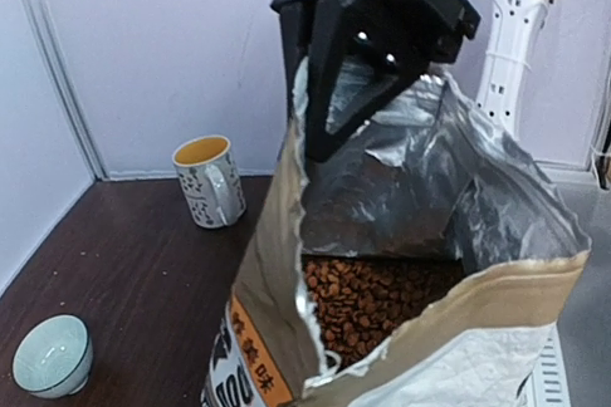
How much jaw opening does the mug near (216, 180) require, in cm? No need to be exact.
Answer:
I'd estimate 8 cm.
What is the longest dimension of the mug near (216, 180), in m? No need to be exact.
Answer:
It comes to about 0.14 m.
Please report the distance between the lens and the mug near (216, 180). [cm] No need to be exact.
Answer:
56 cm or so.
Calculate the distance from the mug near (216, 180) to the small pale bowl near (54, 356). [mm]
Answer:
I get 315 mm.
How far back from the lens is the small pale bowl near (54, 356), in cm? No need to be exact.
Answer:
Depth: 45 cm.
